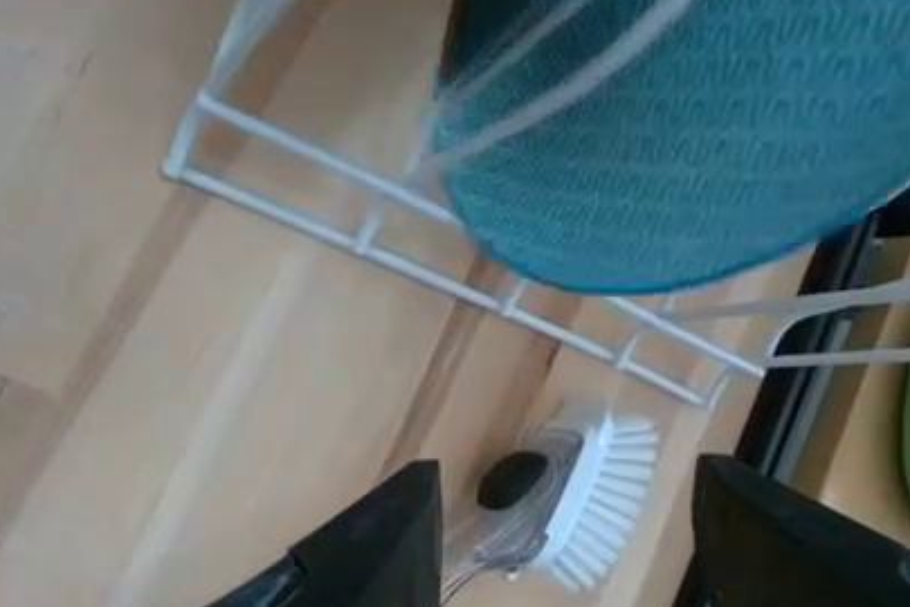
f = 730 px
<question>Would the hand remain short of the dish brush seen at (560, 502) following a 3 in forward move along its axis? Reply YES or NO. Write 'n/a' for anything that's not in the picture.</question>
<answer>YES</answer>
